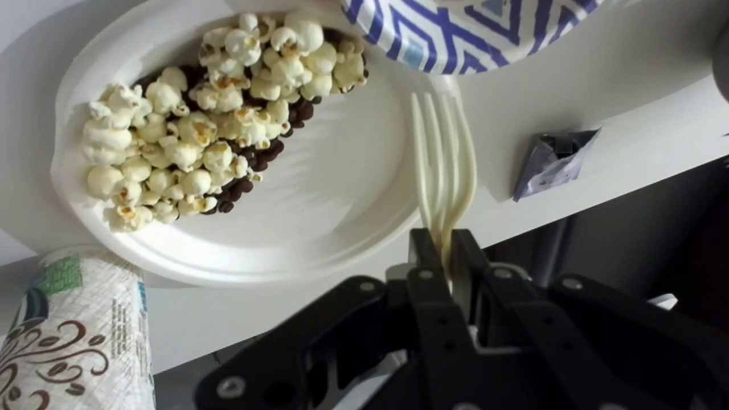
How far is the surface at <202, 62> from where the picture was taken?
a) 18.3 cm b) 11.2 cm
a
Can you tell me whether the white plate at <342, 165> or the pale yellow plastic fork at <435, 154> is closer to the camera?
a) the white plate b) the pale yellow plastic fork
b
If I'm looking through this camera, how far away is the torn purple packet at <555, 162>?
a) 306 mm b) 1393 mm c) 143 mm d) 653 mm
a
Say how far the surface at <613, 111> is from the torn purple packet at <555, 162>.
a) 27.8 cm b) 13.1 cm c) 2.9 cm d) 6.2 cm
d
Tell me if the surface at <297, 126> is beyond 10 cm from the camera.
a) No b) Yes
b
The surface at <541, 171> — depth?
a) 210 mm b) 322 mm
b
